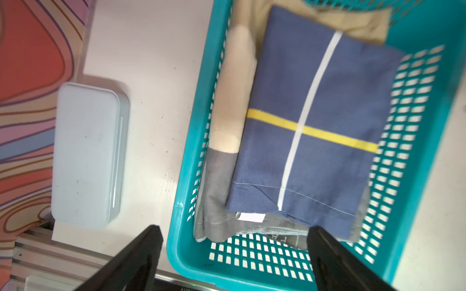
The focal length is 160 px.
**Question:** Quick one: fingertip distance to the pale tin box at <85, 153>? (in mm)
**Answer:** Approximately 265 mm.

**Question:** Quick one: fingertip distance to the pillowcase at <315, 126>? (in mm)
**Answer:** Approximately 155 mm.

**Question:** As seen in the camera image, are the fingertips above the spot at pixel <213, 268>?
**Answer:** Yes.

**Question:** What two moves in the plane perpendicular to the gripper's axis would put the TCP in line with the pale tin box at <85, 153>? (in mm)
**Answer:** Left: 219 mm and down: 33 mm.

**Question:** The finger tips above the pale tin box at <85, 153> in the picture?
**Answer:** No.

